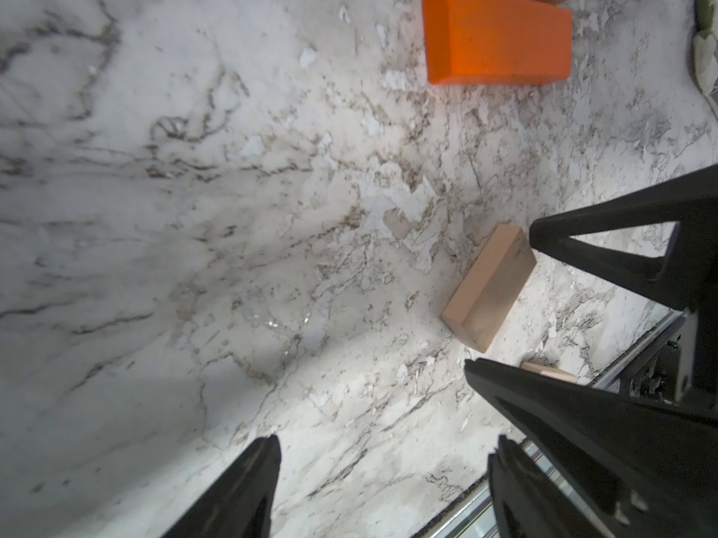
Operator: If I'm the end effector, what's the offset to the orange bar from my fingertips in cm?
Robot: 4.9 right, 11.2 up and 9.3 forward
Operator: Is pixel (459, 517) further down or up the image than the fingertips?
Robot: down
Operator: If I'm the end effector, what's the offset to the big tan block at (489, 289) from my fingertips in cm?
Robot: 5.1 right, 1.6 up and 6.5 forward
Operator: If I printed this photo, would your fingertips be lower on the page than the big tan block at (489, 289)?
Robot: yes
